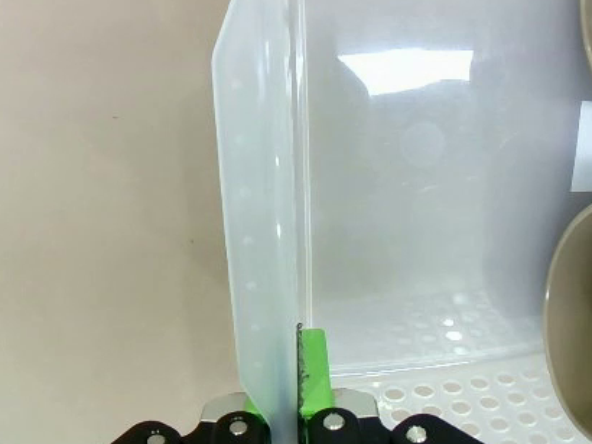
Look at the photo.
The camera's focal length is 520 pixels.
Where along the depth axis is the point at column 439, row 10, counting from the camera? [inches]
Measured from the camera, the point at column 439, row 10 is 6.4 inches away.
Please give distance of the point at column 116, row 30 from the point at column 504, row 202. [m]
The segment joining the point at column 116, row 30 and the point at column 504, row 202 has a length of 0.154 meters.
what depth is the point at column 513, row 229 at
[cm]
Measured from the camera, the point at column 513, row 229 is 19.5 centimeters away.
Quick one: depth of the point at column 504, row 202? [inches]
Seen from the camera, the point at column 504, row 202 lies at a depth of 7.5 inches.
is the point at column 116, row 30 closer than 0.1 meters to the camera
No.
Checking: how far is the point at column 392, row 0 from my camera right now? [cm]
Seen from the camera, the point at column 392, row 0 lies at a depth of 16.2 centimeters.
